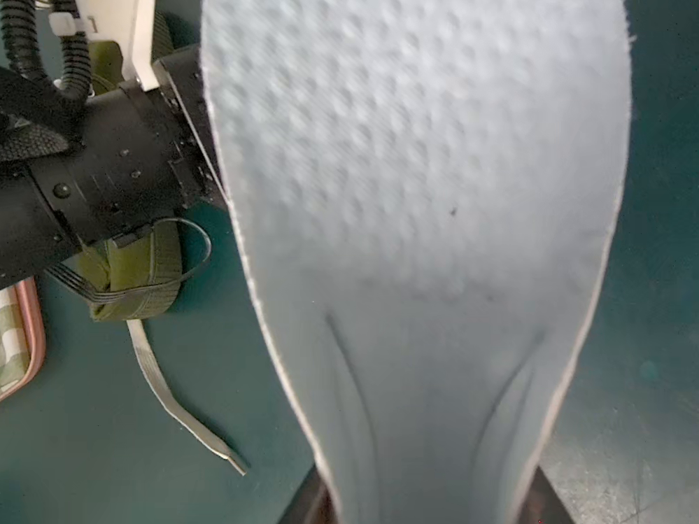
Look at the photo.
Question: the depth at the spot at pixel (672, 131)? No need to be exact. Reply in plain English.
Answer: The depth is 23 cm.

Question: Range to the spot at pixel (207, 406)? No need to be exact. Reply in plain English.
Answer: 39 cm, roughly.

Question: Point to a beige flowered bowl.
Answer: I can't find the beige flowered bowl in this picture.

